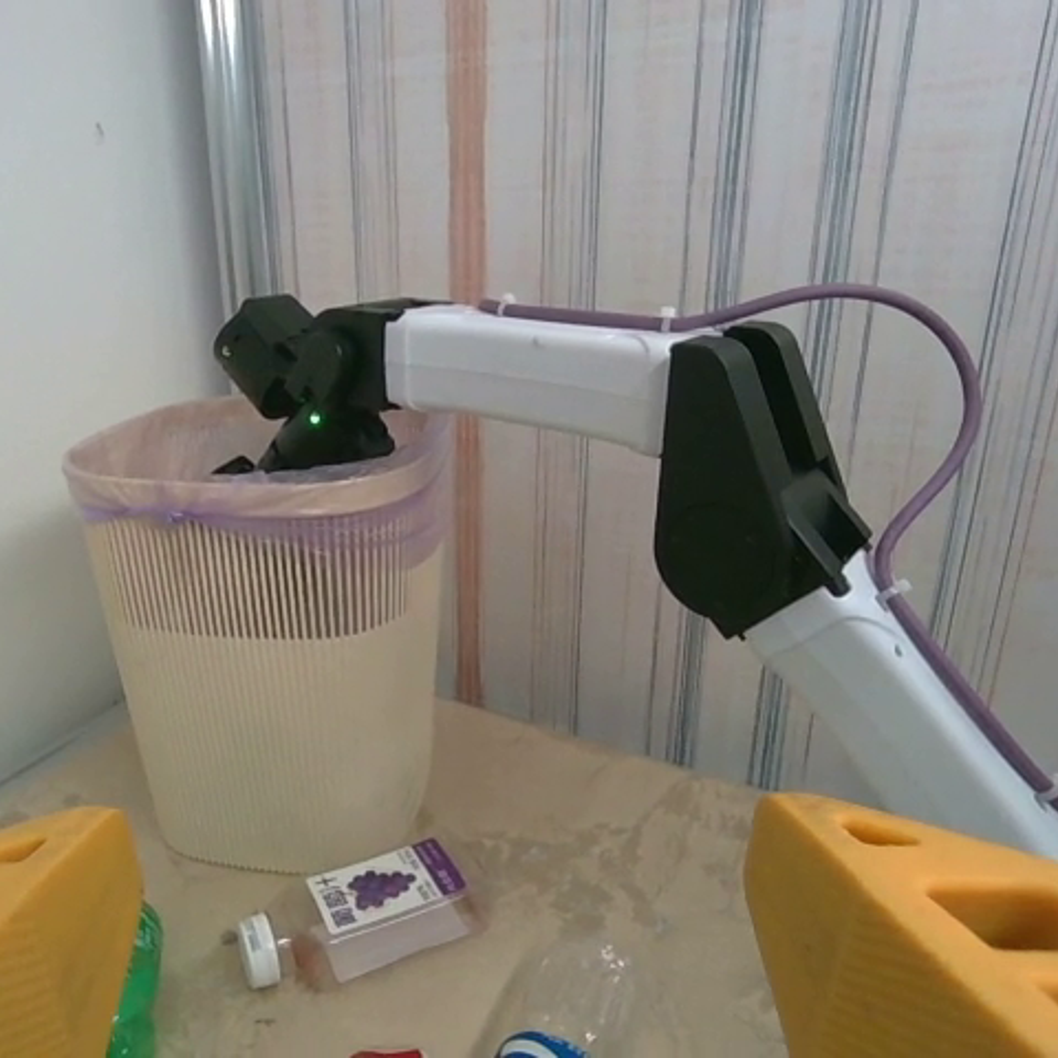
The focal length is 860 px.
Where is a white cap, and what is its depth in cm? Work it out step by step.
Location: (252, 935)
Edges: (251, 918), (268, 986)
Size in pixels = sqrt((268 - 251)**2 + (986 - 918)**2) = 70 px
Actual size ~ 4.0 cm
Depth = focal length * actual size / size in pixels = 860 * 4.0 / 70 = 49.1 cm
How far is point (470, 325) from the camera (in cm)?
44.9
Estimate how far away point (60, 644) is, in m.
0.850
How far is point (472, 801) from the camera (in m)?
0.692
